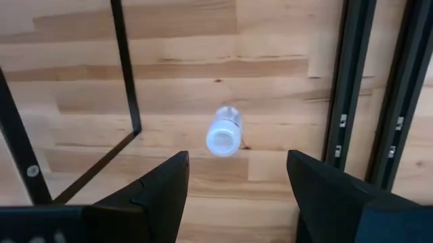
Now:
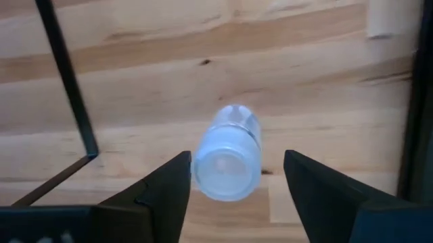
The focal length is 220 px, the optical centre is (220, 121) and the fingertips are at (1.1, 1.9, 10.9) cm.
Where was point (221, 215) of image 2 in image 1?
[216, 174]
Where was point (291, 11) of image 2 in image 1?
[269, 58]
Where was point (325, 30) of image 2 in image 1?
[286, 70]
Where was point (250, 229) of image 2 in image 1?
[235, 184]
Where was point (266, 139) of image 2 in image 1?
[248, 128]
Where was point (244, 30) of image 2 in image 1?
[243, 65]
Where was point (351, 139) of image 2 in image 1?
[297, 131]
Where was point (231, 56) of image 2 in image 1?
[233, 79]
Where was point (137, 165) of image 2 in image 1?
[166, 140]
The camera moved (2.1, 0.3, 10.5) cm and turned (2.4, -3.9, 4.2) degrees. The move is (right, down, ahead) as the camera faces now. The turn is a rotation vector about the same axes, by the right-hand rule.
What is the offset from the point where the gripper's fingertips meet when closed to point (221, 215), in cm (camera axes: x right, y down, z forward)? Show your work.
Same point in image 1: (216, 174)
Lens distortion: small
Corrected for the turn = (216, 174) rotated by (-2.4, 3.9, -4.2) degrees = (235, 184)
Shift in y = 184 - 215 = -31 px
Pixels from centre = 184 - 121 = 63 px
Depth = (focal length * move down - pixels from centre * move ahead) / shift = (220 * 0.3 - 63 * 10.5) / (-31) = (66 - 661.5) / (-31) = -595.5 / (-31) = 19.2 cm
Right of the camera = (x - centre x) * depth / focal length = (221 - 220) * 19.2 / 220 = 0.1 cm
Down from the camera = (y - centre y) * depth / focal length = (215 - 121) * 19.2 / 220 = 8.2 cm
From the fingertips = (right, down, depth) - fingertips = (0.1, 8.2, 19.2) - (1.1, 1.9, 10.9) = (-1.0, 6.3, 8.3) cm
Between the fingers? no
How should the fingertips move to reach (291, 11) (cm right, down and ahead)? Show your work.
Same point in image 1: (269, 58)
Lens distortion: small
Corrected for the turn = (269, 58) rotated by (-2.4, 3.9, -4.2) degrees = (280, 63)
Shift in y = 63 - 11 = 52 px
Pixels from centre = 63 - 121 = -58 px
Depth = (focal length * move down - pixels from centre * move ahead) / shift = (220 * 0.3 - (-58) * 10.5) / 52 = (66 - (-609)) / 52 = 675 / 52 = 13.0 cm
Right of the camera = (x - centre x) * depth / focal length = (291 - 220) * 13.0 / 220 = 4.2 cm
Down from the camera = (y - centre y) * depth / focal length = (11 - 121) * 13.0 / 220 = -6.5 cm
From the fingertips = (right, down, depth) - fingertips = (4.2, -6.5, 13.0) - (1.1, 1.9, 10.9) = (3.1, -8.4, 2.1) cm
Between the fingers? no
